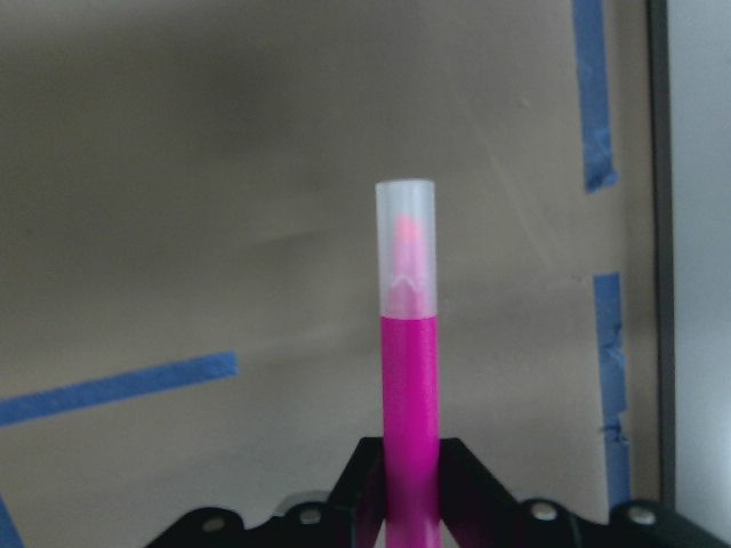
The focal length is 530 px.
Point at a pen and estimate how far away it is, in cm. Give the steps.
Location: (404, 202)
Endpoints: (382, 364), (437, 363)
Size in the image = √((437 - 382)² + (364 - 363)²) = 55 px
Physical size ≈ 1.4 cm
Depth = focal length × physical size / size in the image = 530 × 1.4 / 55 = 13.5 cm
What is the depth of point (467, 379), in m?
0.201
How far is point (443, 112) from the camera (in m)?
0.175
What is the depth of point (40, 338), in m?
0.183
